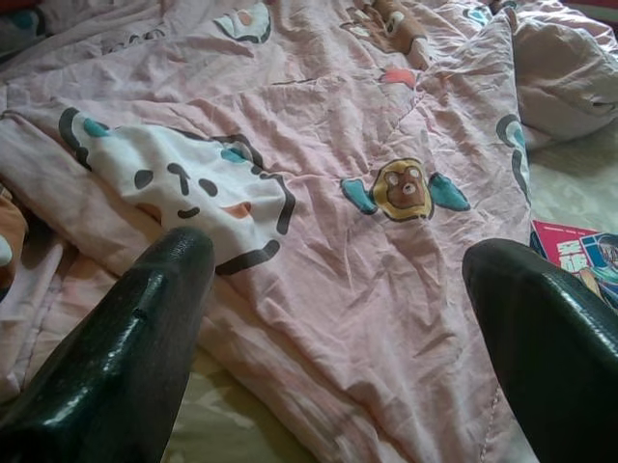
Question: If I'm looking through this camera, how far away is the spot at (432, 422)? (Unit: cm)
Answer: The spot at (432, 422) sits about 25.3 centimeters away.

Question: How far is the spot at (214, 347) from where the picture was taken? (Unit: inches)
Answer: Around 10.6 inches.

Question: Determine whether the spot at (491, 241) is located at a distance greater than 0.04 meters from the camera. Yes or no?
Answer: yes

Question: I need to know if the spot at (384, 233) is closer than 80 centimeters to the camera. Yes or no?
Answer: yes

